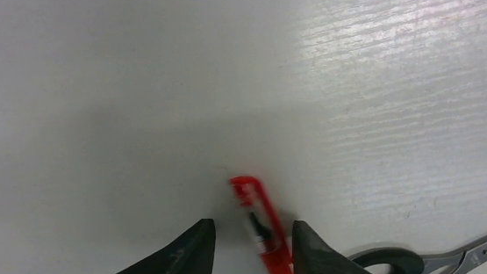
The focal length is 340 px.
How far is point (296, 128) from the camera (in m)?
0.135
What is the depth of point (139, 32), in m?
0.121
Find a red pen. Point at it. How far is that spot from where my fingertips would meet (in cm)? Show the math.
Where the fingertips would meet: at (252, 225), depth: about 14.9 cm
Red pen: at (266, 225), depth: about 14.8 cm
Forward = object depth - fingertip depth = 14.8 - 14.9 = -0.1 cm
Right of the fingertips: about 0.6 cm
Down from the fingertips: about 0.0 cm
Distance = sqrt(forward^2 + right^2 + down^2) = sqrt((-0.1)^2 + 0.6^2 + 0.0^2) = 0.6 cm
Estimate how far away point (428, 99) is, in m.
0.130
